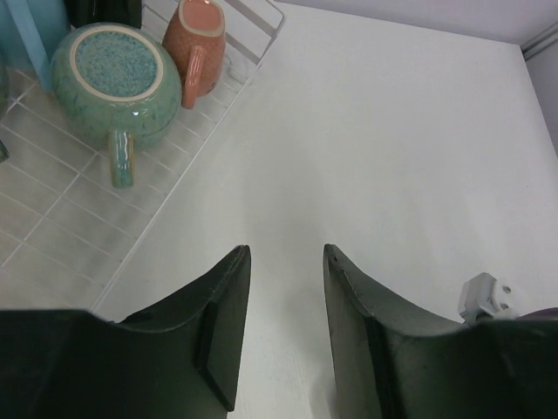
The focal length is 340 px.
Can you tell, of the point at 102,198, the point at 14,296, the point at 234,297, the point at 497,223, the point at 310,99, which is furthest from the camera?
the point at 497,223

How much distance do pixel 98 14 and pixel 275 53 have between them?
0.820 ft

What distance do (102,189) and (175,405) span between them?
14.11 inches

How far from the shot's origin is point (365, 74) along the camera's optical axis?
56.4 centimetres

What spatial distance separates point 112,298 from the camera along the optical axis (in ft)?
1.156

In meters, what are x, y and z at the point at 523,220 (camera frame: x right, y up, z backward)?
(0.449, -0.019, -0.630)

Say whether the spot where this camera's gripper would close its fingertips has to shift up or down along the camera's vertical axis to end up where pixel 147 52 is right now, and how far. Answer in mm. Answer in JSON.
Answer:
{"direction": "up", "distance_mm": 155}

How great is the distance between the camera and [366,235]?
19.26 inches

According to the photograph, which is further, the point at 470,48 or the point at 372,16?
the point at 470,48

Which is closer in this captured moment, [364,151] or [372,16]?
[364,151]

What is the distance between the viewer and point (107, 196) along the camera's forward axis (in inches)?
14.61

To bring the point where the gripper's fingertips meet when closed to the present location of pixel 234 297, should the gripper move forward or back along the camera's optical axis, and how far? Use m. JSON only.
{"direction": "back", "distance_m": 0.042}

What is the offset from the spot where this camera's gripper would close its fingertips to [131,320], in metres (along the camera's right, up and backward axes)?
(-0.035, -0.005, 0.074)

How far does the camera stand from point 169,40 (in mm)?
329

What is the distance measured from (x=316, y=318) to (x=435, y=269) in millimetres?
217

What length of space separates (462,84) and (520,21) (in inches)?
8.19

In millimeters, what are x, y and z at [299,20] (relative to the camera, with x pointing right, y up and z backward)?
(25, 301, -538)

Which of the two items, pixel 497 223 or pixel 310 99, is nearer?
pixel 310 99

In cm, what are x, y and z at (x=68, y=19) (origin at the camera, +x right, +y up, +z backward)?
(-20.2, 17.9, -31.7)

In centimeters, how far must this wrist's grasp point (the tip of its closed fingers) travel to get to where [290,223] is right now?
30.0

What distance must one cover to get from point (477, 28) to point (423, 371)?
85.1 centimetres

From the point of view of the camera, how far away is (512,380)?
0.030 m

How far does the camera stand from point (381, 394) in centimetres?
6.4

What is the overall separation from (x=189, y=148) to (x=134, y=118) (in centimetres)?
14.0

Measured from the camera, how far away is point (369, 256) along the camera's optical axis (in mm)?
482

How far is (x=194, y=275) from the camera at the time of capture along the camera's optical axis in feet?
1.275

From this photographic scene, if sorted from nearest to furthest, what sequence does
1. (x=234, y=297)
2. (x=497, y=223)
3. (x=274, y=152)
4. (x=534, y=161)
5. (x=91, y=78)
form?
(x=234, y=297)
(x=91, y=78)
(x=274, y=152)
(x=497, y=223)
(x=534, y=161)
